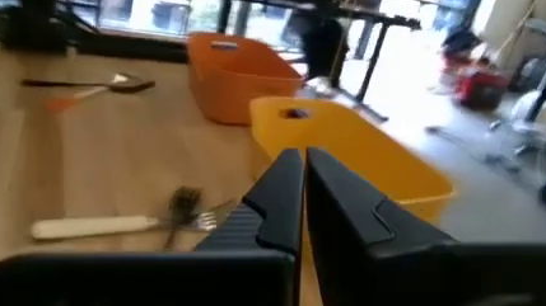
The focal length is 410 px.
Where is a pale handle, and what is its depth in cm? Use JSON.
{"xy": [49, 229], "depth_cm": 31.2}
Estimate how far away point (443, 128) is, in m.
3.42
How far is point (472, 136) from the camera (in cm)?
338.9
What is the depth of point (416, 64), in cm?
436.7
